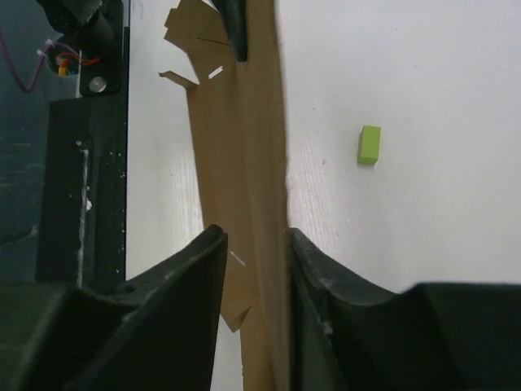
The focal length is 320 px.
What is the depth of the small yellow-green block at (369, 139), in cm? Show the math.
Actual size ≈ 5.4 cm
Edges: (367, 163), (371, 126)
Apparent size = √((371 − 367)² + (163 − 126)²) = 37 px
Distance = focal length × actual size / apparent size = 320 × 5.4 / 37 = 46.7 cm
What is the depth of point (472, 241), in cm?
42.7
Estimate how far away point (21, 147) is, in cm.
52.3
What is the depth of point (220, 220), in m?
0.45
